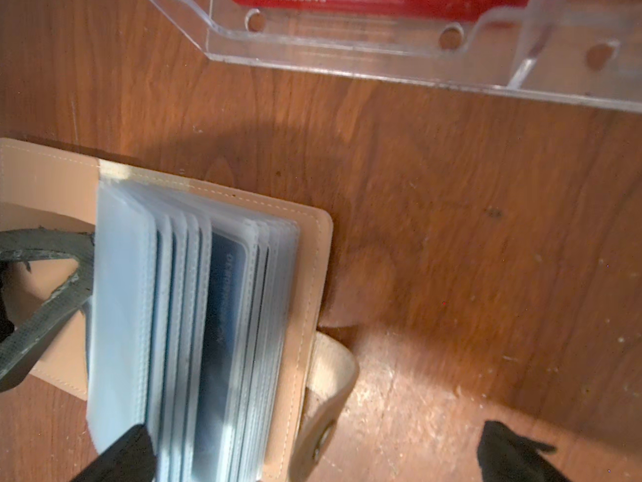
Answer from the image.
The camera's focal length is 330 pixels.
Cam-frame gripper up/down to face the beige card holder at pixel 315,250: up
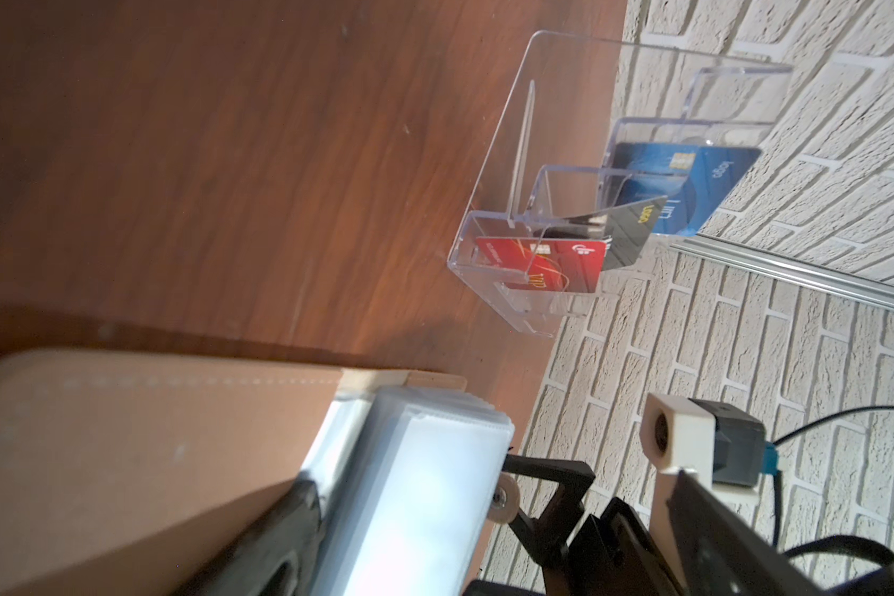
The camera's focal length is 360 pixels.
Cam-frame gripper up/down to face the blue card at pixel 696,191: up
